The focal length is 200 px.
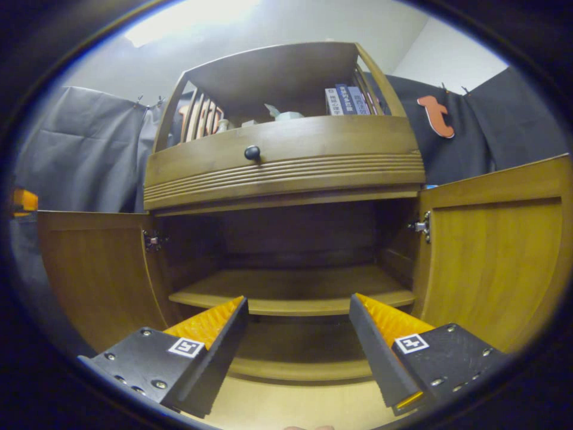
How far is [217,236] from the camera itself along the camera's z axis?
0.670m

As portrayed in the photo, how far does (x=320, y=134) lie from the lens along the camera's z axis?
0.283 m

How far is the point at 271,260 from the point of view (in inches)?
26.31

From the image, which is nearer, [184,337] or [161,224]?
[184,337]

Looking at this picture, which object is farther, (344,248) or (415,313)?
(344,248)

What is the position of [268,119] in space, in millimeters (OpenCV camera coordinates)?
(-75, -434, 677)

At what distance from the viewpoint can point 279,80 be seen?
54.2 cm

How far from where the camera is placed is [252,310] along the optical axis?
0.338 meters

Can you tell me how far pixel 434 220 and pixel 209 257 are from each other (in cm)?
63.0

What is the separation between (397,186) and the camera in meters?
0.266

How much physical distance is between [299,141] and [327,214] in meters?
0.391

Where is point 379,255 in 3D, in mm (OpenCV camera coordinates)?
(295, 145, 543)

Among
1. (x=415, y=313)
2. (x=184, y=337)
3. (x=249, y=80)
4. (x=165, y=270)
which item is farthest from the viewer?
(x=249, y=80)

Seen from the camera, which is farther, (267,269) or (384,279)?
(267,269)

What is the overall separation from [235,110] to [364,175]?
725 millimetres

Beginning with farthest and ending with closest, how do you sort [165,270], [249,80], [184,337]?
[249,80]
[165,270]
[184,337]

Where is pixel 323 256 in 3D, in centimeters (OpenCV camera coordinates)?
(12.5, 16.1, 63.2)

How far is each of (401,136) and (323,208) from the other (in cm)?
40.8

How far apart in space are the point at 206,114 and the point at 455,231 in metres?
0.852

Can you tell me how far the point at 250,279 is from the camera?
0.526m

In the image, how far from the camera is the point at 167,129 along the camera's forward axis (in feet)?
1.321

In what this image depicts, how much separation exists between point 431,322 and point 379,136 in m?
0.368

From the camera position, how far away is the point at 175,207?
34.3 cm
